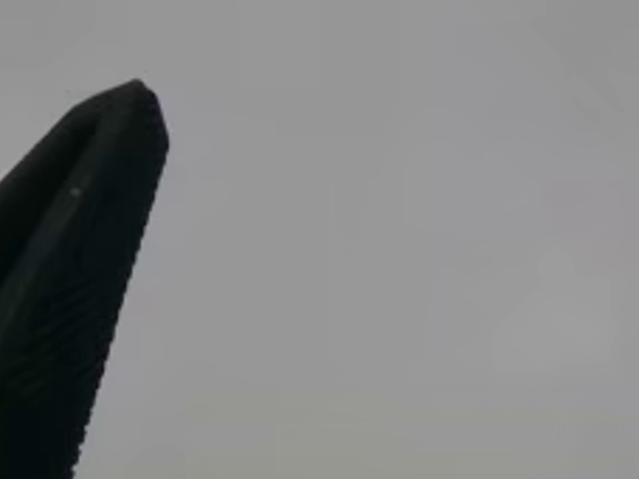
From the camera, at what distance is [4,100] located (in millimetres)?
338

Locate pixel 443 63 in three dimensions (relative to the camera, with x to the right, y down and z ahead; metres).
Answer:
(0.049, -0.068, 0.348)

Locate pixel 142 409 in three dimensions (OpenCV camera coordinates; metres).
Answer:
(-0.046, 0.044, 0.256)

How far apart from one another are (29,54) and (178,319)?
0.139 metres

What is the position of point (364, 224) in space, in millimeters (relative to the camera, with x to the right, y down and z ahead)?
(15, -5, 296)

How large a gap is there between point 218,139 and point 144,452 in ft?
0.383

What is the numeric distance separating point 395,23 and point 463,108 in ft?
0.185

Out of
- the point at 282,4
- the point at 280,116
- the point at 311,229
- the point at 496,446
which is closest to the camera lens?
the point at 496,446

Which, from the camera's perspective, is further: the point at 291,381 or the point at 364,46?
the point at 364,46

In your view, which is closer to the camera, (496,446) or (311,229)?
(496,446)

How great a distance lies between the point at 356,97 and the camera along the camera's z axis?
1.104ft

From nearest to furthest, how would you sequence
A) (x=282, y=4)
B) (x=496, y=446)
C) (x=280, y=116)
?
(x=496, y=446) → (x=280, y=116) → (x=282, y=4)

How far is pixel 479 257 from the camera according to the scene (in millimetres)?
286

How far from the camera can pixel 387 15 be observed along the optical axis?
1.212 feet

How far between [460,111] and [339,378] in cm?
11.9

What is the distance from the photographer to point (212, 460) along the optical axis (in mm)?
245

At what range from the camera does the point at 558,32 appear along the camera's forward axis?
36.0cm

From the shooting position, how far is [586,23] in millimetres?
364

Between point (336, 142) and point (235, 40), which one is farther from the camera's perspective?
point (235, 40)

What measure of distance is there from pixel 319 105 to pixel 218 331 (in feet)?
0.331

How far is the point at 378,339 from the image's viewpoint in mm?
267

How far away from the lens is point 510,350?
26.3cm

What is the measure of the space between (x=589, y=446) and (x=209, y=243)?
0.423 feet
